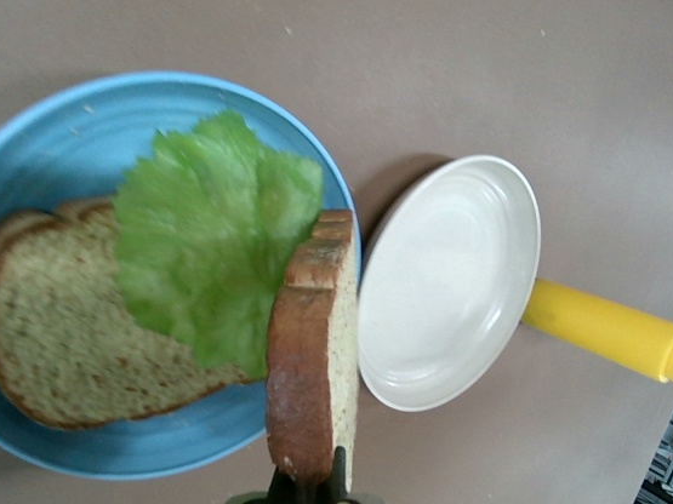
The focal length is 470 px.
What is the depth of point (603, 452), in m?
0.826
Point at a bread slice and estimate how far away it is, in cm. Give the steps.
Location: (68, 356)
Edges: (0, 224), (148, 416)
Apparent span = sqrt((148 - 0)**2 + (416 - 224)**2) = 242 px
True span ~ 10.6 cm
Depth = focal length * true span / apparent span = 470 * 10.6 / 242 = 20.6 cm
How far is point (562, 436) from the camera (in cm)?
66.4
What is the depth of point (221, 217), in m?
0.143
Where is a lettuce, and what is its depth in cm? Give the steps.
Location: (214, 211)
Edges: (171, 336), (244, 122)
Apparent span = sqrt((244 - 171)**2 + (336 - 122)**2) = 226 px
True span ~ 7.4 cm
Depth = focal length * true span / apparent span = 470 * 7.4 / 226 = 15.4 cm
